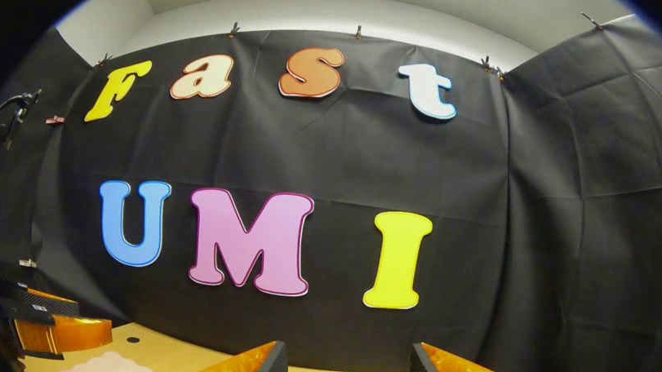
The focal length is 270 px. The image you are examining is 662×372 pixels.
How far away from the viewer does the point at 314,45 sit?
0.855m

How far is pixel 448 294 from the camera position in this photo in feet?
2.139

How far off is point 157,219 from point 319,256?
21.07 inches

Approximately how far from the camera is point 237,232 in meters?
0.687

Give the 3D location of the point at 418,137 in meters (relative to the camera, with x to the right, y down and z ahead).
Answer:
(0.259, -0.175, 0.750)

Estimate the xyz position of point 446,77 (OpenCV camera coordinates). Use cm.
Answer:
(41.9, -49.0, 84.4)

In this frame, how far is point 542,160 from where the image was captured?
2.057ft

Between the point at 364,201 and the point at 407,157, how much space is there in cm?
20.1

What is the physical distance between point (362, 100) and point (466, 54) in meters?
0.649

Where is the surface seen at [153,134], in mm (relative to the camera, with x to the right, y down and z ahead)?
(-620, -238, 752)

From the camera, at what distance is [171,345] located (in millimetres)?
632

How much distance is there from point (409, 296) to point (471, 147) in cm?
56.5

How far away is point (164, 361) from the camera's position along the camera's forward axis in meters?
0.513

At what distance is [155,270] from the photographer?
26.42 inches

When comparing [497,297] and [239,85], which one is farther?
[239,85]

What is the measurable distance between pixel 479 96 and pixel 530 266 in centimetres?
70.4

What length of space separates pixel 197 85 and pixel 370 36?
0.693m

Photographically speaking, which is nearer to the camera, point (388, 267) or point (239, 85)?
point (388, 267)

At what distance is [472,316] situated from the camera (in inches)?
24.86

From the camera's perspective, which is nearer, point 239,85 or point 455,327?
point 455,327

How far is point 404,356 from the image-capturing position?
627 millimetres
